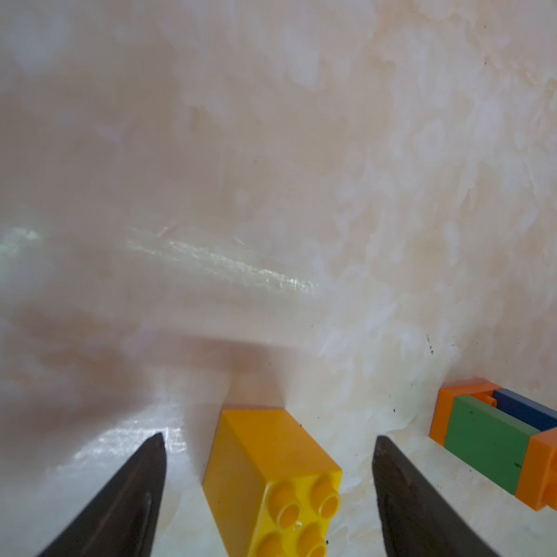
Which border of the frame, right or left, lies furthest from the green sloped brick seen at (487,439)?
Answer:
left
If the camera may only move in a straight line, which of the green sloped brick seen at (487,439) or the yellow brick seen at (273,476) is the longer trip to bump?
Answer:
the green sloped brick
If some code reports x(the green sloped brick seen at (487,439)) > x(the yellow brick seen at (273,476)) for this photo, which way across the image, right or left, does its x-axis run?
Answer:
right
